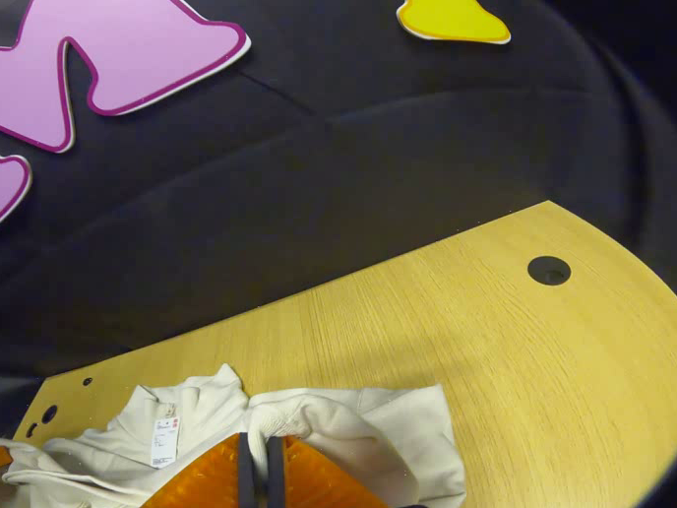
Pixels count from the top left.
Looking at the spot at 236,253 and the spot at 515,334, what sits nearer the lens is the spot at 515,334.
Looking at the spot at 222,222 and the spot at 404,377, what sits nearer the lens is the spot at 404,377.
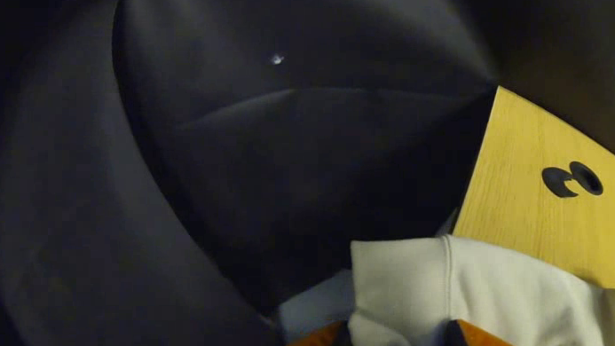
Looking at the spot at 500,59 and the spot at 609,231, what sits nearer the lens is the spot at 609,231.
Looking at the spot at 287,168 and the spot at 458,82, what sits nearer the lens is the spot at 458,82.
